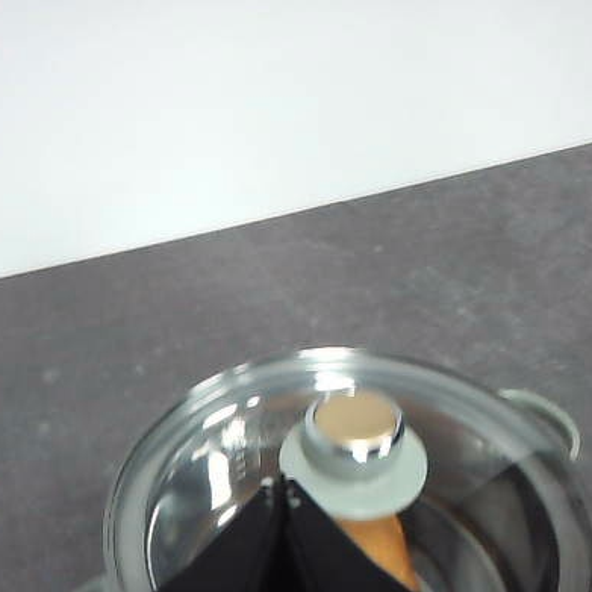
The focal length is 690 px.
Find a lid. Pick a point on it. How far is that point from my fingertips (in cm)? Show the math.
Where the fingertips would meet: at (280, 503), depth ≈ 13.3 cm
Lid: at (352, 409), depth ≈ 31.5 cm
Ahead = object depth - fingertip depth = 31.5 - 13.3 = 18.2 cm
Right of the fingertips ≈ 3.3 cm
Down from the fingertips ≈ -0.6 cm
Distance = sqrt(ahead^2 + right^2 + down^2) = sqrt(18.2^2 + 3.3^2 + (-0.6)^2) = 18.5 cm
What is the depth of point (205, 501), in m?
0.395
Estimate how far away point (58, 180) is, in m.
0.733
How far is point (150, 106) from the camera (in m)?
0.727
